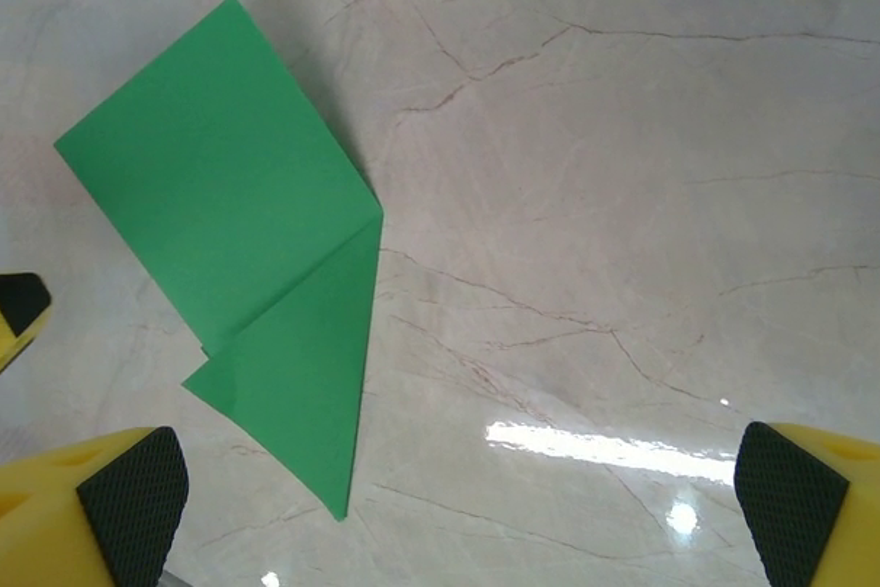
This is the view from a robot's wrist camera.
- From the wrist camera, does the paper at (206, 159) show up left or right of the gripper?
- left
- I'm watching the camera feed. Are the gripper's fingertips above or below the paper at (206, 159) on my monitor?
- below
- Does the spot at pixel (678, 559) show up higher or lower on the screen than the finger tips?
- lower
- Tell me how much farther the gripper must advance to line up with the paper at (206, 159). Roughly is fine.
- around 14 cm
